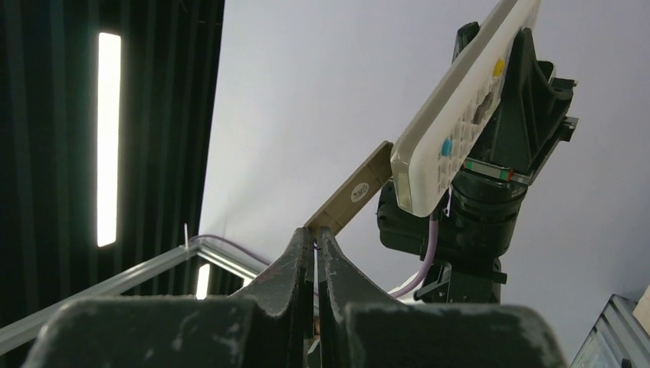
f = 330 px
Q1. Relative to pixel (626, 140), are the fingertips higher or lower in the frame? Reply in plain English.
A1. In the frame, the fingertips appear lower than pixel (626, 140).

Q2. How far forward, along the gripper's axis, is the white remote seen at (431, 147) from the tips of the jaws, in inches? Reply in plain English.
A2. The forward distance from the fingertips along the approach axis to the white remote seen at (431, 147) is 0.5 in.

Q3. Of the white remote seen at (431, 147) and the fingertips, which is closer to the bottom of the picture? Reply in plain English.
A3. The fingertips are nearer the bottom of the picture than the white remote seen at (431, 147).

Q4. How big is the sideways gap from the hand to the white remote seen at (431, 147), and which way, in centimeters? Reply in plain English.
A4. The side offset from the fingertips to the white remote seen at (431, 147) works out to 4.5 cm to the right.

